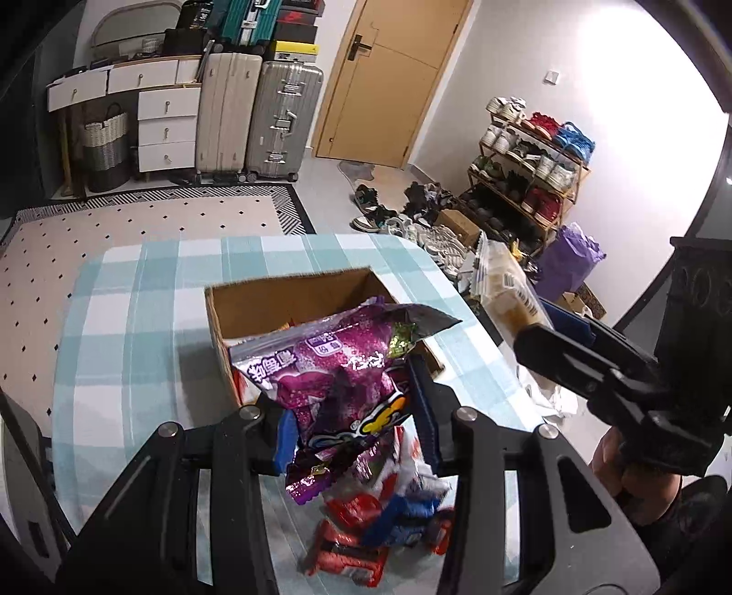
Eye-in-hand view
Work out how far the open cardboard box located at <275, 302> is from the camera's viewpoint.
roughly 0.38 m
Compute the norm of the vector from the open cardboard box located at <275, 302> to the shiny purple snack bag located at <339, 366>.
roughly 0.30 m
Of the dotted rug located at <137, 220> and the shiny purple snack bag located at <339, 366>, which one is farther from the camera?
the dotted rug
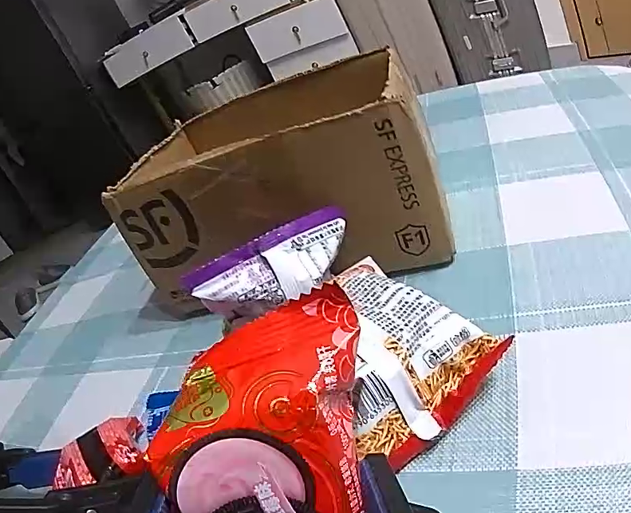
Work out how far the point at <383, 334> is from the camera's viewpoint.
roughly 0.20 m
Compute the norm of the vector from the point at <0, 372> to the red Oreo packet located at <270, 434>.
roughly 0.51 m
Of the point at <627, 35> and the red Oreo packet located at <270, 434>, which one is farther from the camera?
the point at <627, 35>
